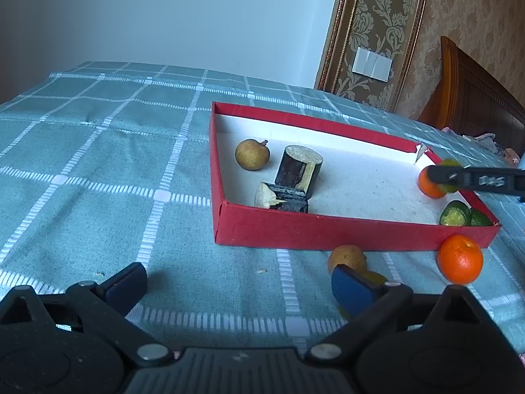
- distance camera to the orange: 0.19 m
- width of the brown round fruit: 0.03 m
- farther one between the red box and the wooden headboard: the wooden headboard
- the brown round fruit distance from viewpoint: 0.26 m
